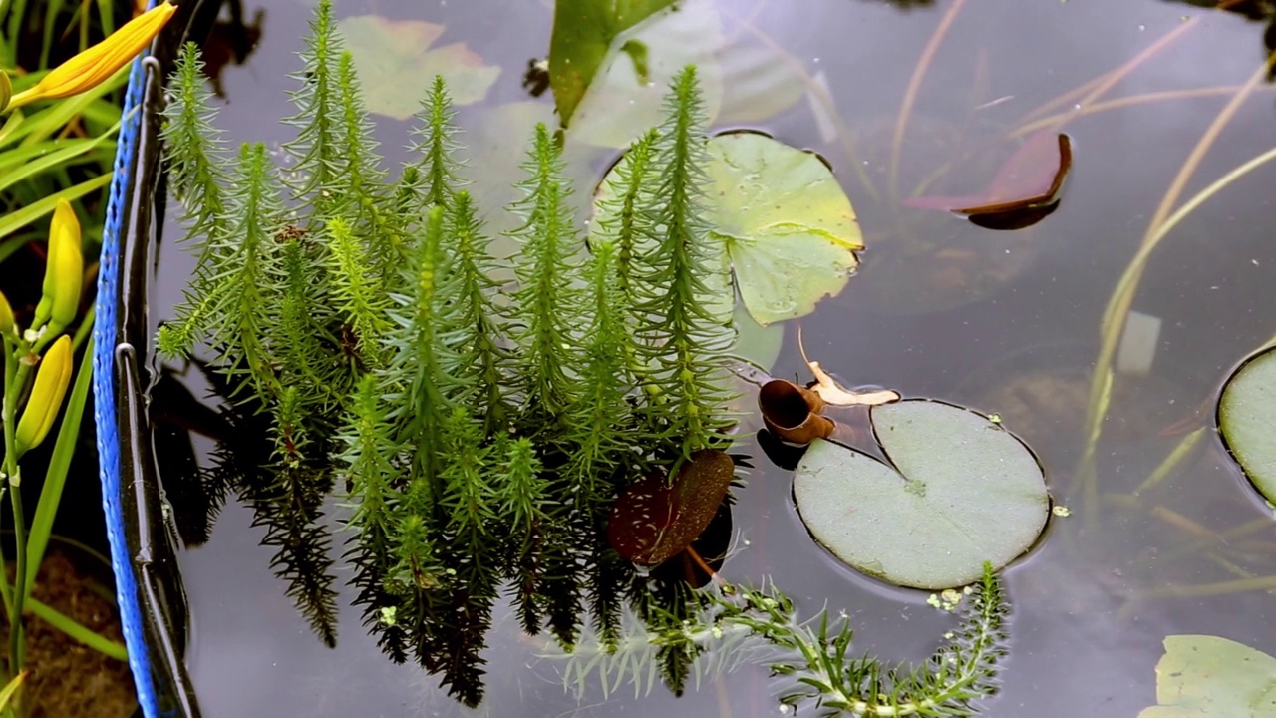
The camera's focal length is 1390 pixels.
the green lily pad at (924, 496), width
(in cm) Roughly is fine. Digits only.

12

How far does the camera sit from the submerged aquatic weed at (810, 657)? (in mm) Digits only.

634

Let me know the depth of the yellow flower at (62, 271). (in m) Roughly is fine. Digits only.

0.60

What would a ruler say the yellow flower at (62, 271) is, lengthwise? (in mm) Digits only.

56

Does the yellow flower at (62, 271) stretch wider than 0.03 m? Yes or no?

no

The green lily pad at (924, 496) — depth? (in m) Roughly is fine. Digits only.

0.68

